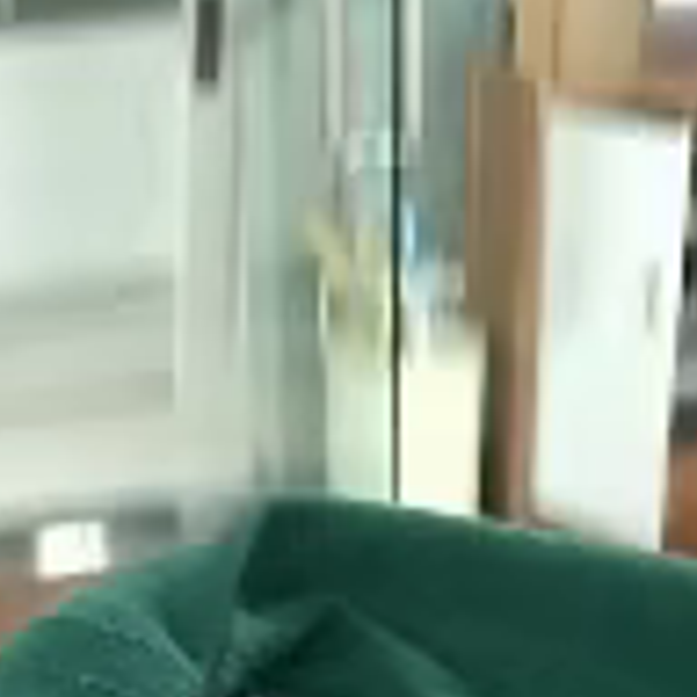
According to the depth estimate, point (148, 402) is 2.24 meters from the camera.
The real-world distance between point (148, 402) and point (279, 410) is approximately 0.17 meters.
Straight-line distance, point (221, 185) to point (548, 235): 0.41 meters.
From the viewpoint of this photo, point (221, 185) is 2.18 meters away.
